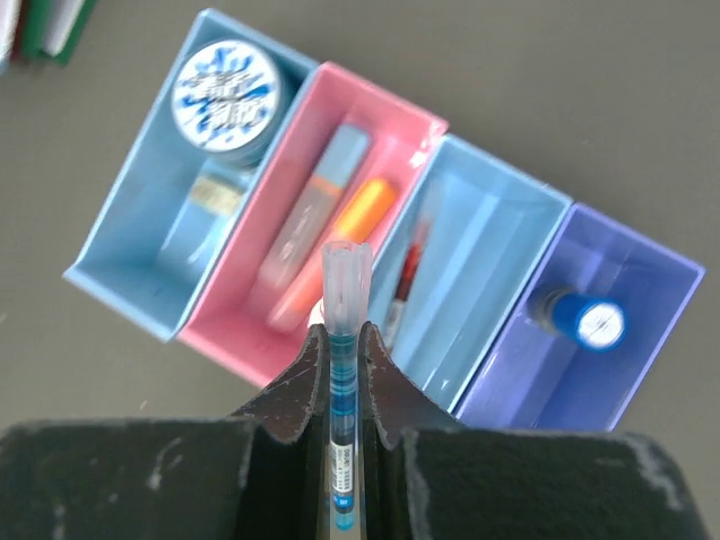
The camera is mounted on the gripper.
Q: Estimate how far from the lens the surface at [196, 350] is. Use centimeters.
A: 31.8
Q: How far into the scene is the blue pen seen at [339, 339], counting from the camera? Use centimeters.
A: 12.5
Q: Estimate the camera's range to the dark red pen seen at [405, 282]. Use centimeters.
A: 29.3
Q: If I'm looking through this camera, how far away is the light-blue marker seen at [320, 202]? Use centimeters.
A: 28.6
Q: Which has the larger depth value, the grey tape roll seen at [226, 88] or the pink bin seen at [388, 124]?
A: pink bin
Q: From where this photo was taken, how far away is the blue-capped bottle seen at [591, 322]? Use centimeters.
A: 22.5
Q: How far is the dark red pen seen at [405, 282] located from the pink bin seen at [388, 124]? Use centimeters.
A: 10.0
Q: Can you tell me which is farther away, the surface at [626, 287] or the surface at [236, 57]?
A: surface at [626, 287]
